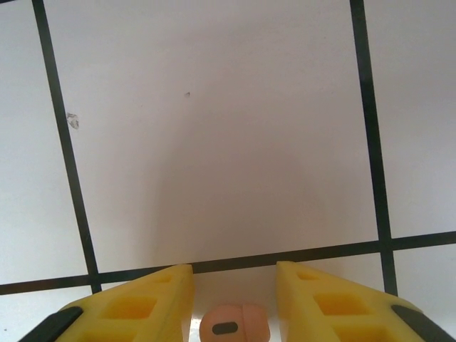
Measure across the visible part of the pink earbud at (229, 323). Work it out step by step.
Actual span ≈ 2.1 cm
Endpoints: (201, 323), (267, 323)
Span in pixels = 267 - 201 = 66 px
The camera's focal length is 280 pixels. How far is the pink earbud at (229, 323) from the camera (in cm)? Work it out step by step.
Distance = focal length * actual span / span in pixels = 280 * 2.1 / 66 = 8.9 cm
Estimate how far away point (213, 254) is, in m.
0.10
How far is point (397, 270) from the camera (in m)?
0.09
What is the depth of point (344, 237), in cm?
9.0
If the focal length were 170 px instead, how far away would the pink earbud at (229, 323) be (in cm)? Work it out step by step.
Distance = focal length * actual span / span in pixels = 170 * 2.1 / 66 = 5.4 cm
